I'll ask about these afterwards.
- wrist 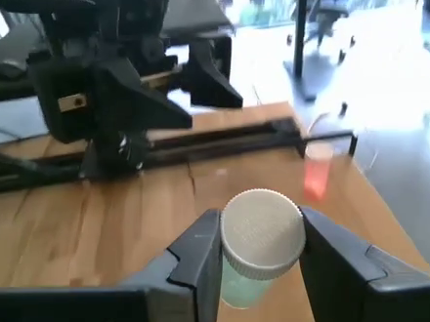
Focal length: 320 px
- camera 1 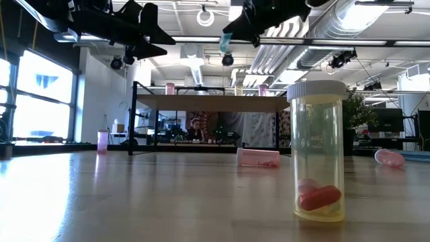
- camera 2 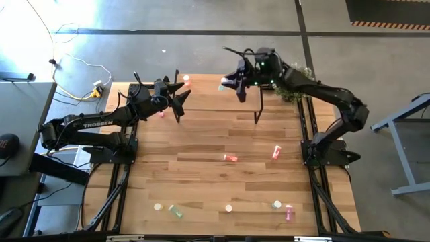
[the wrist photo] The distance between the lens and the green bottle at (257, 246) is 9 cm.
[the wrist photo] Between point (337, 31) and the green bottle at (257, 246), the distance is 357 cm.
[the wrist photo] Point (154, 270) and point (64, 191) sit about 62 cm from each other.
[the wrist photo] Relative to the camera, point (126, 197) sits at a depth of 59 cm.
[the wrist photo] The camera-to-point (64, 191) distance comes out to 62 cm.
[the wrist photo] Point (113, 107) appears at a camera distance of 25 cm.
